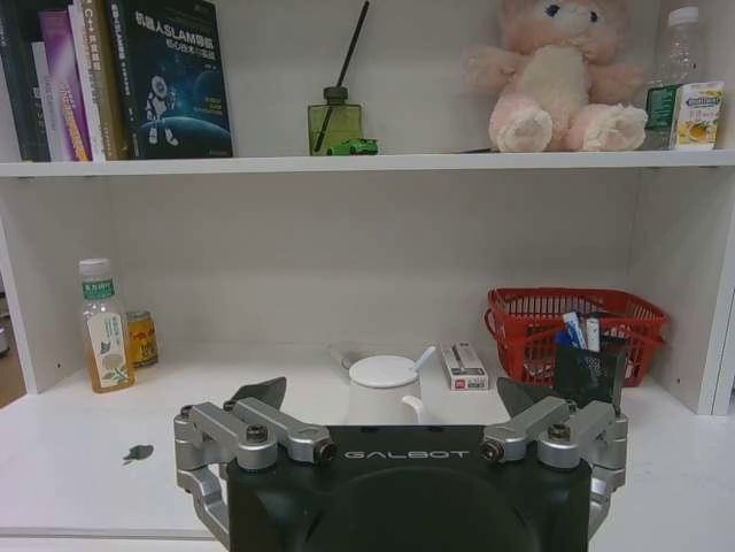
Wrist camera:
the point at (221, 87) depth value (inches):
30.4
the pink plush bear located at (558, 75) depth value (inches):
24.9
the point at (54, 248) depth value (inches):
28.5
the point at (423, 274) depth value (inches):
33.0
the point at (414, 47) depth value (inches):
29.4
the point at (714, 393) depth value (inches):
23.6
